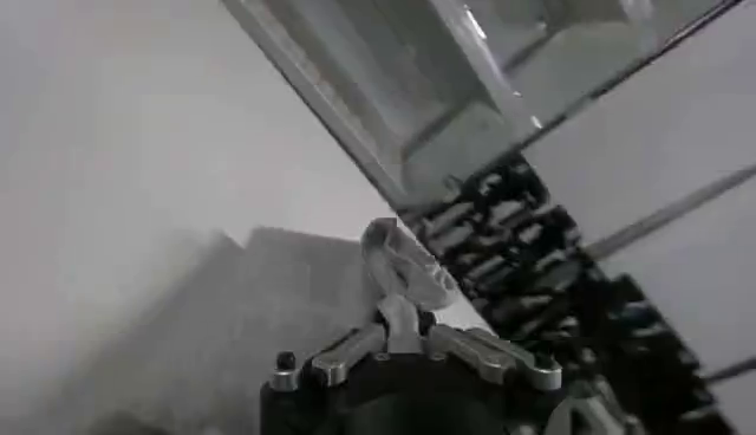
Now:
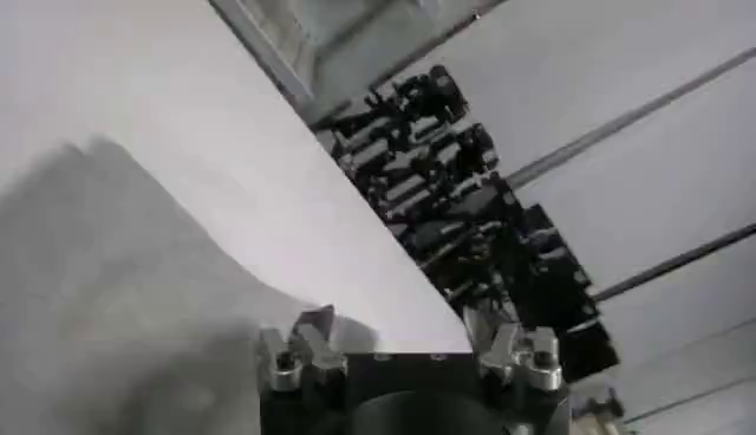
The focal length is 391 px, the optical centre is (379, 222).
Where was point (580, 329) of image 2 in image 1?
[693, 417]
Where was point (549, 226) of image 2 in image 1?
[642, 299]
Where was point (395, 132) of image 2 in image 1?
[477, 217]
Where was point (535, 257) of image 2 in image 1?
[629, 334]
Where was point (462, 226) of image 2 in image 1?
[546, 301]
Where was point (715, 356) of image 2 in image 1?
out of view
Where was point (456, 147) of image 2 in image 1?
[537, 226]
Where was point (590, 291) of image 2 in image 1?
[699, 372]
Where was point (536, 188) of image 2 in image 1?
[625, 257]
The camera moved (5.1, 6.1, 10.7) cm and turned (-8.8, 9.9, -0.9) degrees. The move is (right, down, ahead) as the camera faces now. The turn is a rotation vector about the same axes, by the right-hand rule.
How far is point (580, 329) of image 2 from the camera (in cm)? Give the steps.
Same point in image 1: (693, 417)
Lens distortion: small
With the camera's turn undone = (693, 417) rotated by (8.8, -9.9, 0.9) degrees = (579, 334)
Disparity in y = 334 - 329 = 5 px, too small to triangulate
Estimated depth ≈ 190.1 cm
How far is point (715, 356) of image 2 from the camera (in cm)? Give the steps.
Same point in image 1: out of view, so can't triangulate
Estimated depth ≈ 299.3 cm
